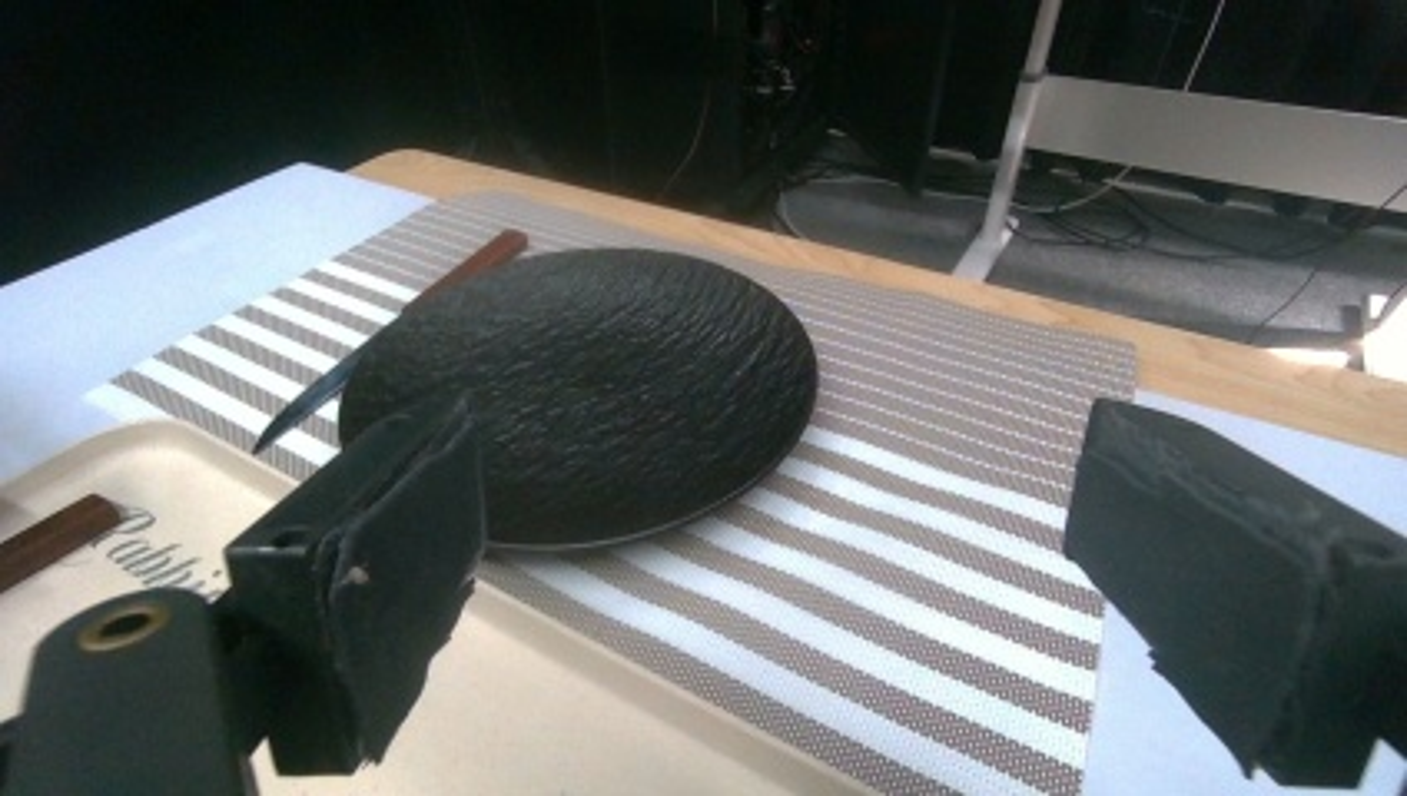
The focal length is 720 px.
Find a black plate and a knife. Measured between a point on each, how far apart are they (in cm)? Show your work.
Black plate: at (628, 356), depth ~ 35.1 cm
Knife: at (306, 406), depth ~ 34.0 cm
Gap across the image ~ 15.3 cm
Depth gap = 35.1 - 34.0 = 1.1 cm
Straight-line distance = sqrt(gap across the image**2 + depth gap**2) = sqrt(15.3**2 + 1.1**2) = 15.3 cm
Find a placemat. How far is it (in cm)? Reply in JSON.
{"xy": [871, 608], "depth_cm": 25.2}
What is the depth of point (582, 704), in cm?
22.4
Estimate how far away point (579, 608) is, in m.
0.254
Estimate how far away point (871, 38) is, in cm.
173.0
